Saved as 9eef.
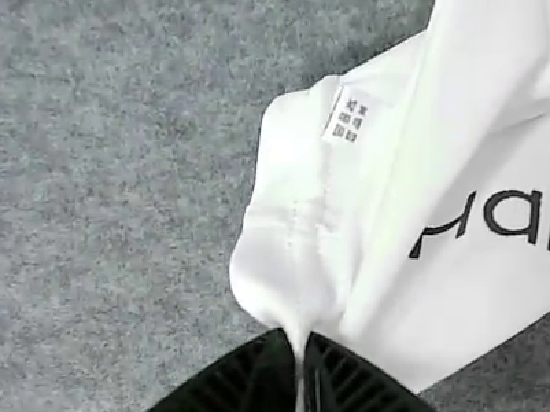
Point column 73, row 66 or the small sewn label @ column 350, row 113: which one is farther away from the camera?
Point column 73, row 66
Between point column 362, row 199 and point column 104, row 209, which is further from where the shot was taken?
Point column 104, row 209
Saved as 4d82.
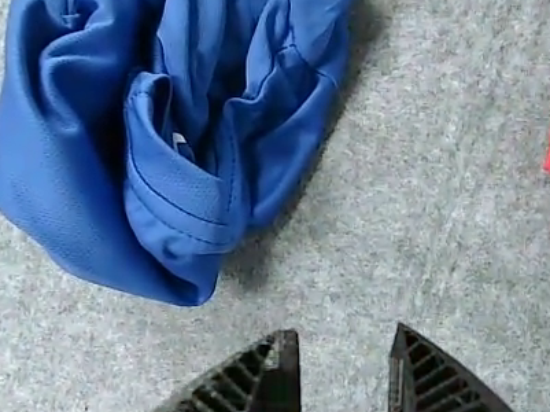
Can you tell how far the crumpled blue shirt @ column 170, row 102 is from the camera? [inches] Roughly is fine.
9 inches
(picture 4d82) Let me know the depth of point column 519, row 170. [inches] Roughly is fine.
9 inches
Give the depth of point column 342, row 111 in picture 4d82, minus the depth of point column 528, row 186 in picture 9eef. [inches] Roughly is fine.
4 inches
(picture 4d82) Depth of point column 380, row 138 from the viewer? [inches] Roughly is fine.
10 inches
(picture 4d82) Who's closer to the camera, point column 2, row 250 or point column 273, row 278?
Point column 273, row 278
